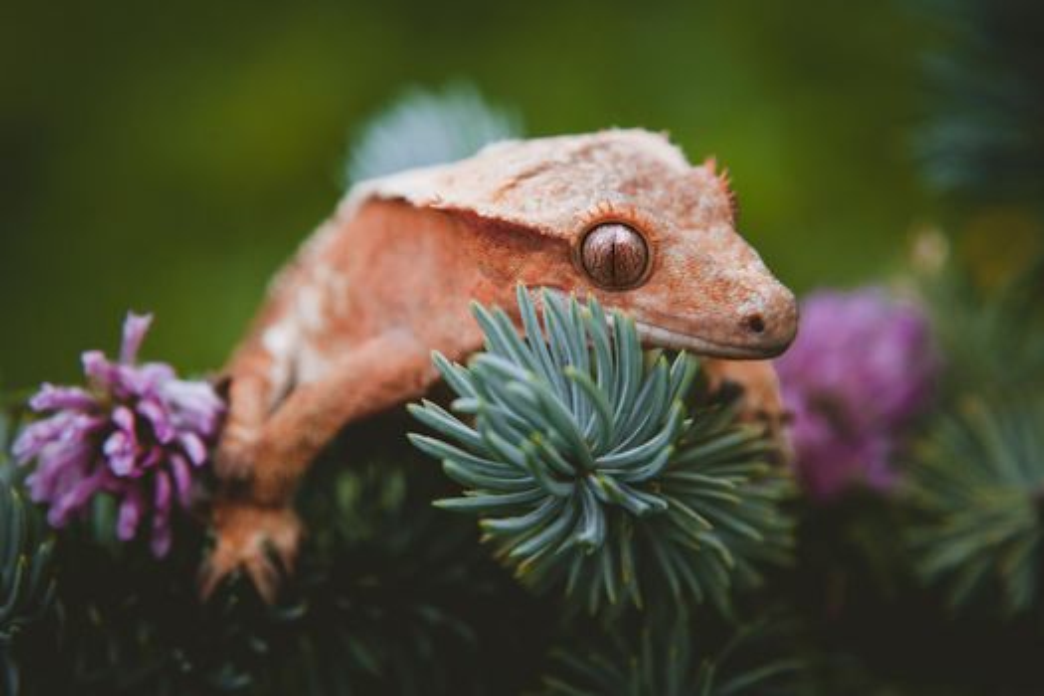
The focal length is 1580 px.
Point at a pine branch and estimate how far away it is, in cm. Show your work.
Pixel: (605, 462)
Edge pixels: (438, 358), (780, 561)
Size in pixels = sqrt((780 - 438)**2 + (561 - 358)**2) = 398 px
True size ~ 3.2 cm
Distance = focal length * true size / size in pixels = 1580 * 3.2 / 398 = 12.7 cm
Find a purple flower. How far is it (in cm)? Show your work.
Pixel: (120, 440)
Edge pixels: (38, 502), (205, 382)
Size in pixels = sqrt((205 - 38)**2 + (502 - 382)**2) = 206 px
True size ~ 1.8 cm
Distance = focal length * true size / size in pixels = 1580 * 1.8 / 206 = 13.8 cm
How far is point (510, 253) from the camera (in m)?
0.141
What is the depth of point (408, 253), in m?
0.155
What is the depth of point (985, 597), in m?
0.167
